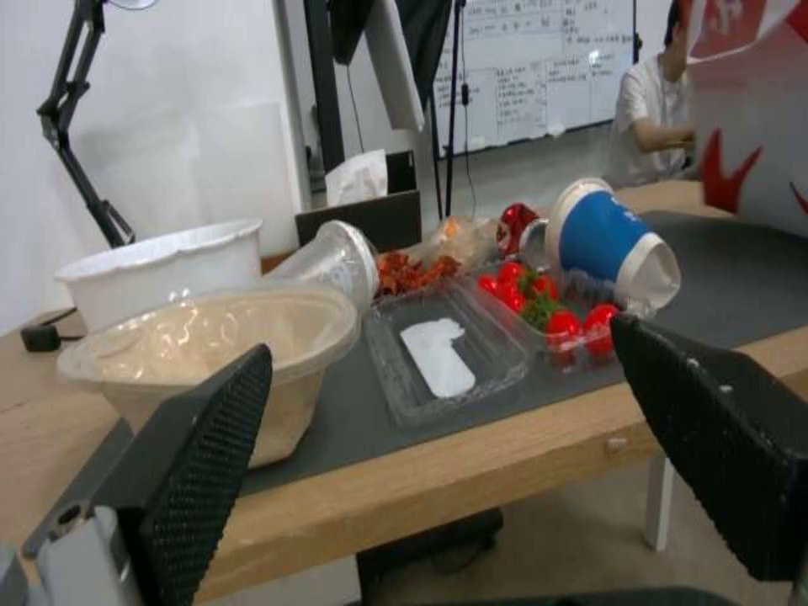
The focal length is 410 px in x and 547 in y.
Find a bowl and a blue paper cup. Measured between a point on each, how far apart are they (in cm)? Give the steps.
Bowl: pixel (119, 283), depth ≈ 39.0 cm
Blue paper cup: pixel (596, 236), depth ≈ 38.9 cm
Offset in the image plane ≈ 46.0 cm
Depth offset = 39.0 - 38.9 = 0.1 cm
Distance = sqrt(offset in the image plane^2 + depth offset^2) = sqrt(46.0^2 + 0.1^2) = 46.0 cm
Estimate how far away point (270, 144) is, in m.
0.73
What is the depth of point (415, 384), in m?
0.31
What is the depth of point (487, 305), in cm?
36.1
